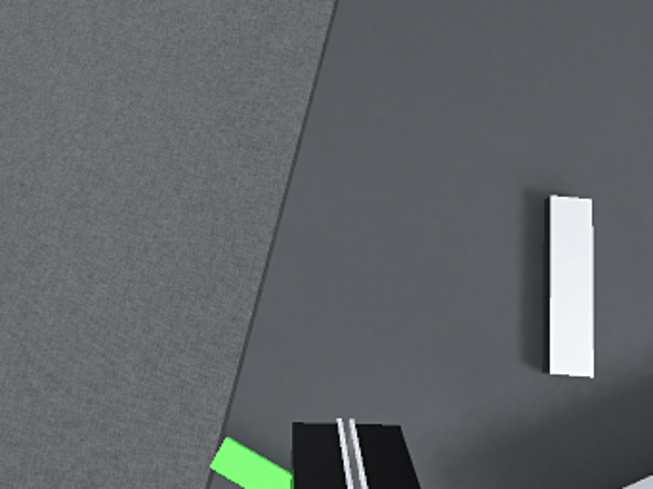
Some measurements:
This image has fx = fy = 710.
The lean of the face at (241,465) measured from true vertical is 90°.
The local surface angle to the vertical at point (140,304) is 90°.
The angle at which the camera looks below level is 79°.
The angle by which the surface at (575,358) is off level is 0°.
